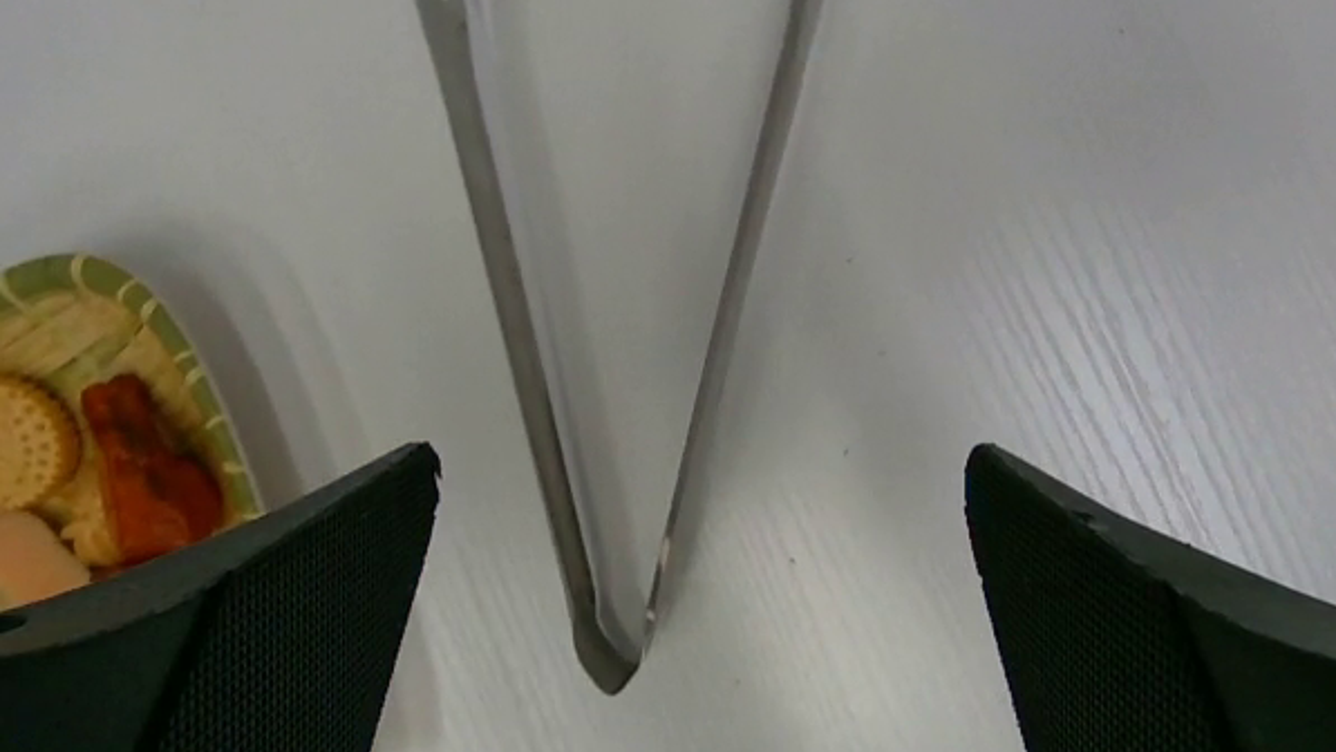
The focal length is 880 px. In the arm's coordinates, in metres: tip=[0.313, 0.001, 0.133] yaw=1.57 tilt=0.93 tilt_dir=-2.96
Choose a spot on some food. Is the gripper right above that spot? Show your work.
Food: pixel (36, 426)
Spot straight below the gripper: (791, 421)
Gap right in the image: about -0.258 m
Gap up in the image: about -0.005 m
Image right, in the arm's axes = (cos(yaw), sin(yaw)) = (cos(1.57), sin(1.57)) = (0.001, 1.000)
Image up, in the arm's axes = (-sin(yaw), cos(yaw)) = (-1.000, 0.001)
Move = gap right * image right + gap up * image up = -0.258 * (0.001, 1.000) + (-0.005) * (-1.000, 0.001) = (0.005, -0.258) m
New position = tip + move = (0.313, 0.001) + (0.005, -0.258) = (0.318, -0.257) m
Length of the move = sqrt(0.005^2 + (-0.258)^2) = 0.258 m
Lined up (within 0.02 m)? 0.258 >= 0.02, so no
